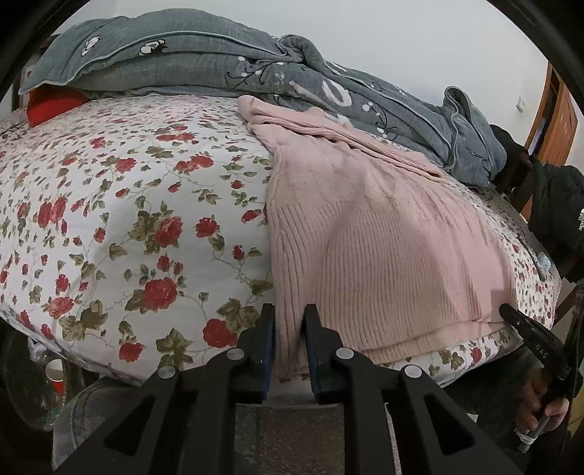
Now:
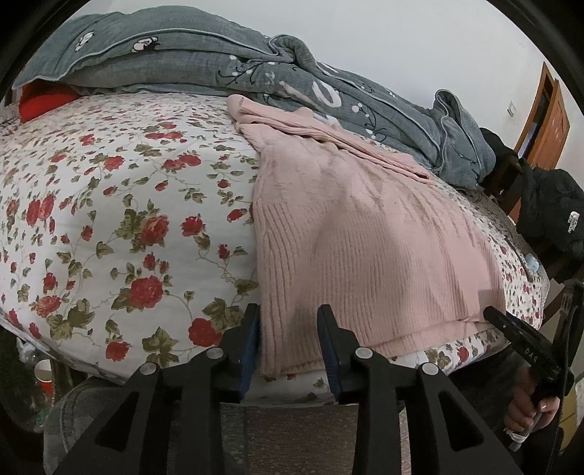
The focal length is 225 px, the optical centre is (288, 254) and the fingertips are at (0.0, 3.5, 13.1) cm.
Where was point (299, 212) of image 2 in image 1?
[312, 213]
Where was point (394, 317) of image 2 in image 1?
[408, 317]
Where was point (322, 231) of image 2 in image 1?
[336, 232]
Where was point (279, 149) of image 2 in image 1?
[292, 149]
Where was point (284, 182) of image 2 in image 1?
[298, 182]
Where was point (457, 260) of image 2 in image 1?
[471, 259]
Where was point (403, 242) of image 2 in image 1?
[418, 241]
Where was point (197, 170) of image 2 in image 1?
[210, 171]
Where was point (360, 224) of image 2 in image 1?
[374, 224]
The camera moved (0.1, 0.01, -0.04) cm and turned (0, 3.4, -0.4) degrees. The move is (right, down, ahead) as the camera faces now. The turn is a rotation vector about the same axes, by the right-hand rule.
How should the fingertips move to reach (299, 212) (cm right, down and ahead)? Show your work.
Match in image 1: (312, 213)
Lens distortion: small
Corrected for the turn = (312, 213) rotated by (0, -3.4, 0.4) degrees = (299, 213)
Disparity in y = 213 − 212 = 1 px, too small to triangulate
Depth by eye ≈ 14.1 cm
Right of the camera = (x − centre x) × depth ÷ focal length = (299 − 288) × 14.1 ÷ 225 = 0.7 cm
Down from the camera = (y − centre y) × depth ÷ focal length = (212 − 254) × 14.1 ÷ 225 = -2.6 cm
From the fingertips = (right, down, depth) − fingertips = (0.7, -2.6, 14.1) − (0.0, 3.5, 13.1) = (0.7, -6.1, 1.0) cm
If I closed now, would that point be between the fingertips? no
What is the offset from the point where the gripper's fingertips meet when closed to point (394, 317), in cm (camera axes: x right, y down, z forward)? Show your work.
Match in image 1: (408, 317)
Lens distortion: too large to triangulate
Depth by eye ≈ 13.8 cm
Right of the camera ≈ 7.2 cm
Down from the camera ≈ 4.3 cm
From the fingertips = (right, down, depth) − fingertips = (7.2, 4.3, 13.8) − (0.0, 3.5, 13.1) = (7.2, 0.8, 0.7) cm
If I closed now, would that point be between the fingertips? no
